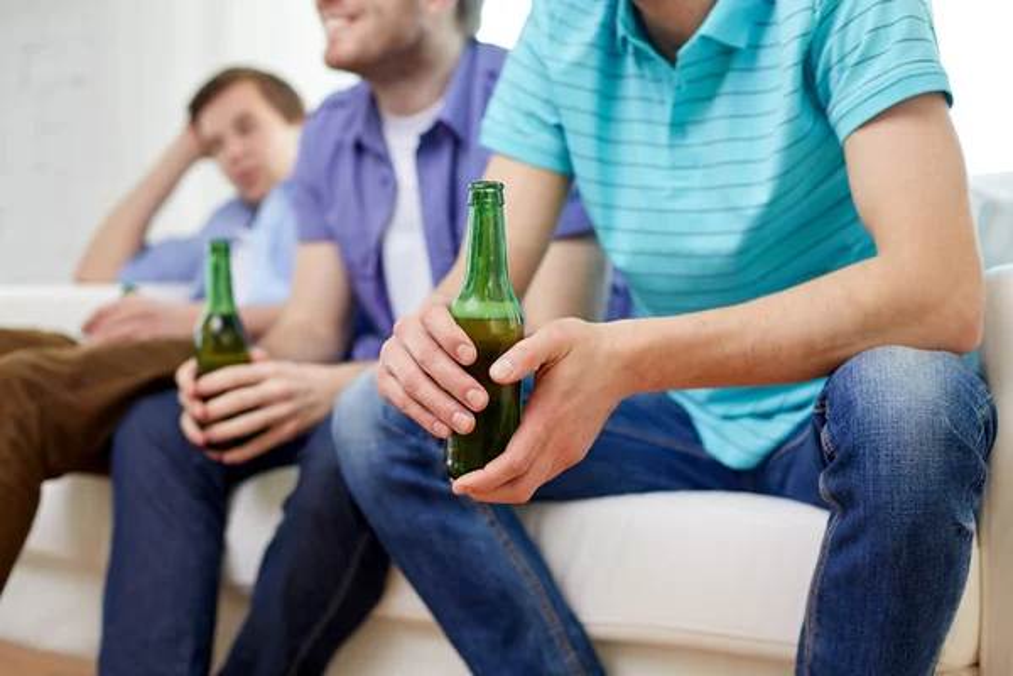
Tell me if the green beer bottle at pixel (488, 330) is wider than 0.4 ft. Return a boolean. False
how long is the green beer bottle at pixel (488, 330) actually, not in the image
I need it in feet. 0.7 ft
